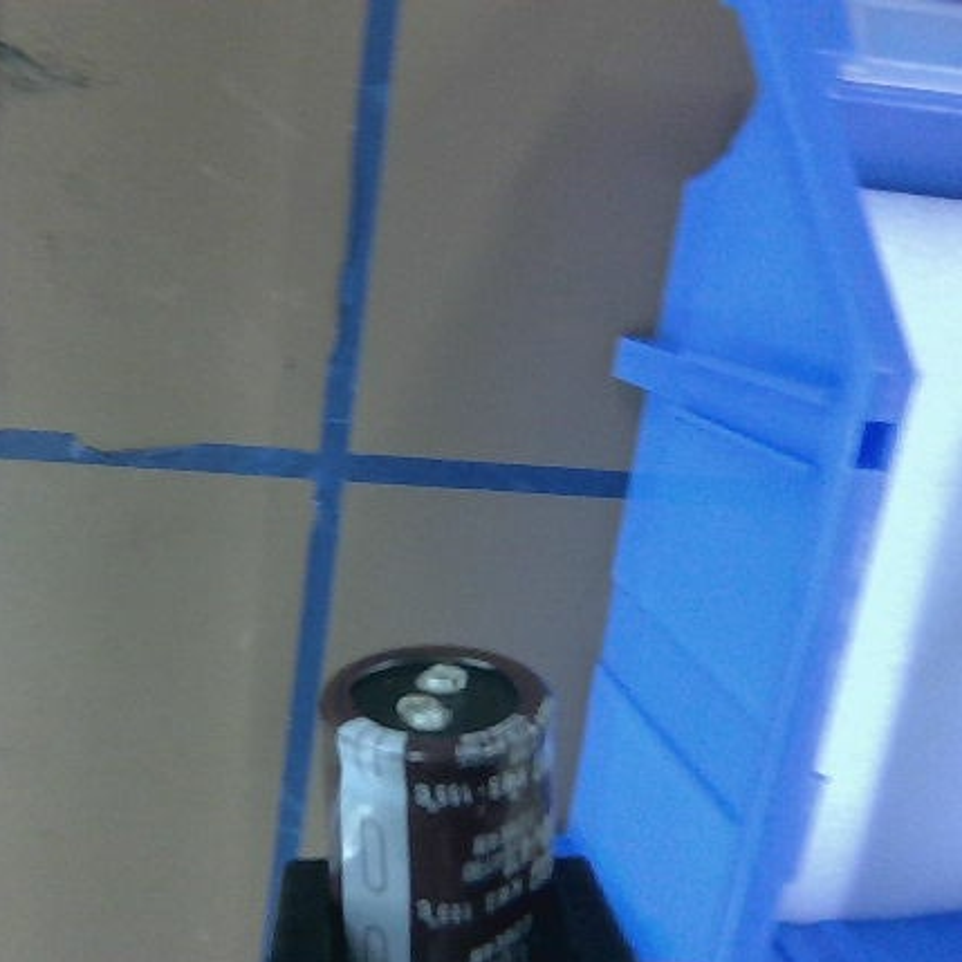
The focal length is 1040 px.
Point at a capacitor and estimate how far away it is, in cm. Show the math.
Location: (438, 729)
Endpoints: (333, 863), (551, 858)
Size in pixels = √((551 − 333)² + (863 − 858)²) = 218 px
True size ≈ 2.9 cm
Distance from the camera = focal length × true size / size in pixels = 1040 × 2.9 / 218 = 13.8 cm
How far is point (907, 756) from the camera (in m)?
0.406
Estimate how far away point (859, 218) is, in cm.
24.8
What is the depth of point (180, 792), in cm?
36.8
